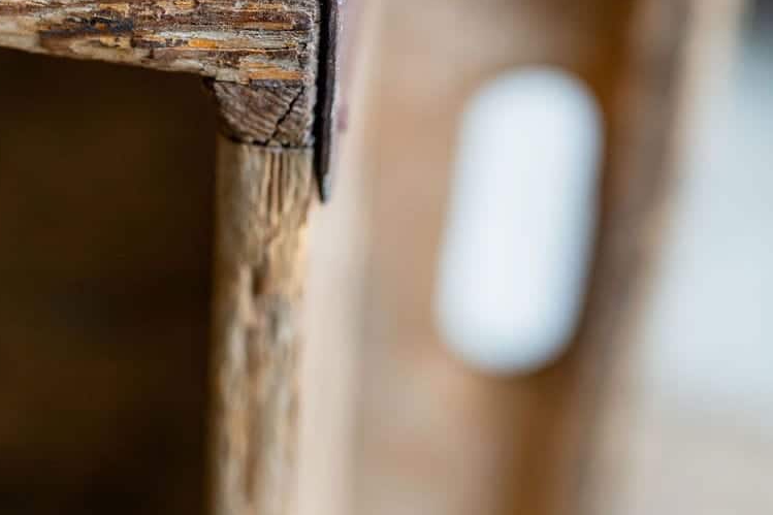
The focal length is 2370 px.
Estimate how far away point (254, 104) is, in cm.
29.7
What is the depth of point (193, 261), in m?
0.38
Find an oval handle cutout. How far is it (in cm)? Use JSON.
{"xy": [519, 220], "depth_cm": 71.1}
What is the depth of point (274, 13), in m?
0.29
